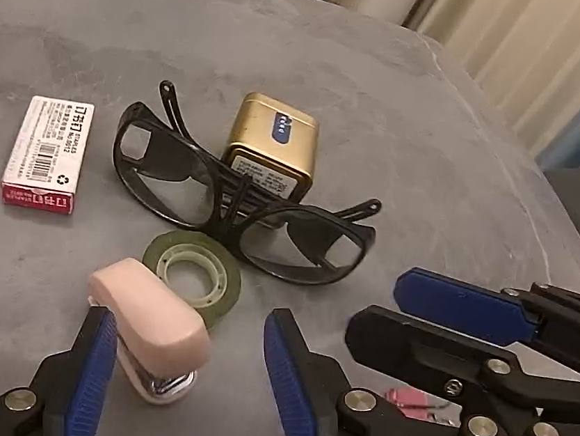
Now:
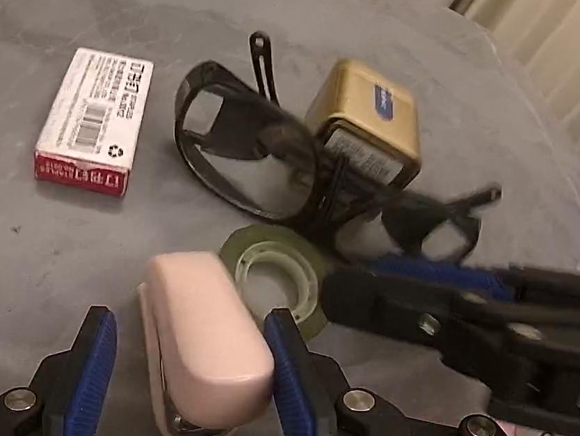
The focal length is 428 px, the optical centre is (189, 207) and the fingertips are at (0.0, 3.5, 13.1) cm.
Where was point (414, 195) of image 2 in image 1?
[304, 206]
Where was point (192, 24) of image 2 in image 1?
[132, 64]
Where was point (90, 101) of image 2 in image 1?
[43, 140]
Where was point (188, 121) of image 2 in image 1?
[126, 150]
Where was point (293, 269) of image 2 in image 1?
[206, 264]
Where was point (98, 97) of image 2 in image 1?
[49, 137]
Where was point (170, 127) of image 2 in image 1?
[109, 156]
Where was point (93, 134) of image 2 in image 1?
[46, 167]
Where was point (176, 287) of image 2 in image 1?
[117, 287]
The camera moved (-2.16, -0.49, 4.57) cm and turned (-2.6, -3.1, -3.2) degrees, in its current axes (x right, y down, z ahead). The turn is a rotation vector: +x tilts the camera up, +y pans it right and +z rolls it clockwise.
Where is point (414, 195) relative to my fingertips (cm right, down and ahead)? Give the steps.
Match in image 1: (304, 206)
Lens distortion: too large to triangulate
Depth ≈ 15.0 cm
Right of the camera ≈ 8.7 cm
Down from the camera ≈ -0.5 cm
Offset = (right, down, depth) − fingertips = (8.7, -0.5, 15.0) − (0.0, 3.5, 13.1) = (8.7, -4.0, 1.9) cm
If I closed now, would that point be between the fingertips? no
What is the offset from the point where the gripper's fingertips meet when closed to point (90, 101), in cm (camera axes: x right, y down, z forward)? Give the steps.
Match in image 1: (43, 140)
Lens distortion: too large to triangulate
Depth ≈ 16.9 cm
Right of the camera ≈ -4.1 cm
Down from the camera ≈ -4.4 cm
Offset = (right, down, depth) − fingertips = (-4.1, -4.4, 16.9) − (0.0, 3.5, 13.1) = (-4.1, -7.9, 3.8) cm
If I closed now, would that point be between the fingertips? no
